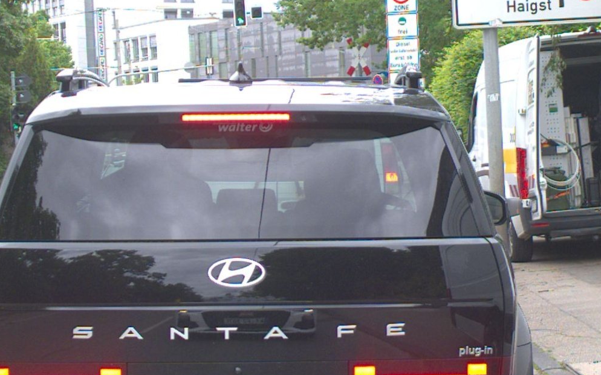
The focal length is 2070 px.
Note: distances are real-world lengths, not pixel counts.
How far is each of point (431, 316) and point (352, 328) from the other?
0.77 ft

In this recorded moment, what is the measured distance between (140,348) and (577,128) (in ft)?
57.9

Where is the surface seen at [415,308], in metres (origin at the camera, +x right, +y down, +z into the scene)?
(0.34, 0.35, 6.07)

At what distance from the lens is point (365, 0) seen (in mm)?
61724

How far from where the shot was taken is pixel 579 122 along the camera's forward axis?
23283mm

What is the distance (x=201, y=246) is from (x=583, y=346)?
878 cm

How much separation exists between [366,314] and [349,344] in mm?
104

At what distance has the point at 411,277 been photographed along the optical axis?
6033mm

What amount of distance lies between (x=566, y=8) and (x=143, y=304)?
17.2m

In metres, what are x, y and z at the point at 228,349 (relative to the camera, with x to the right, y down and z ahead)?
(-0.21, 0.46, 5.90)

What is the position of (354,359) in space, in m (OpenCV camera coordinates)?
(0.16, 0.50, 6.08)

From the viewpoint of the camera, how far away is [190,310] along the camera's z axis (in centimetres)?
566

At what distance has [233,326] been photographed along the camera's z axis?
6013mm

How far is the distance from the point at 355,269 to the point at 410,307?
0.21 metres

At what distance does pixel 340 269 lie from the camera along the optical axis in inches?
240

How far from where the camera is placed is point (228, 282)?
5.95 m

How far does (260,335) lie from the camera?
6.07 metres

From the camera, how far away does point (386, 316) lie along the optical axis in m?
6.08
